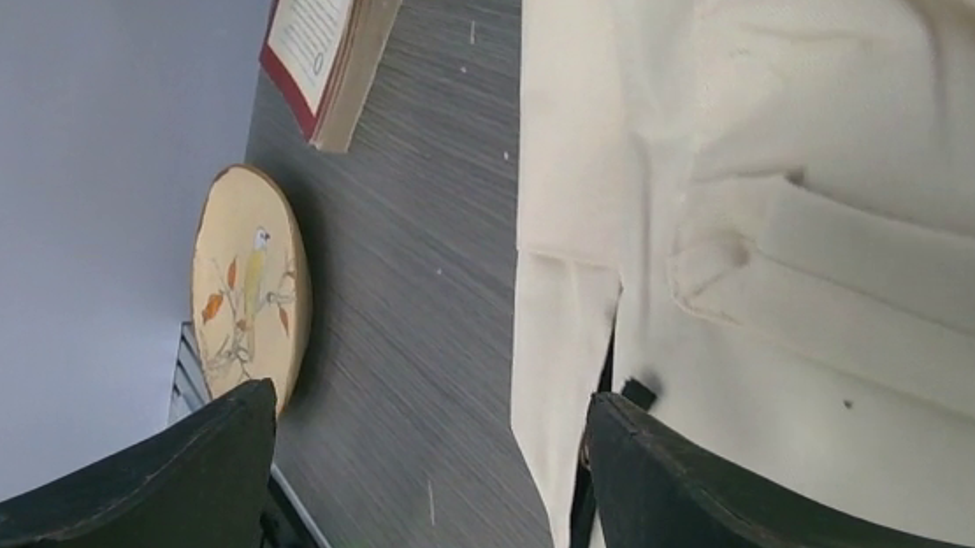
How far apart are the fingertips and the disc at pixel x=248, y=306 (inches)? Answer in a sentence.
Distance from the claw tips to the disc at pixel x=248, y=306 is estimated at 16.0 in.
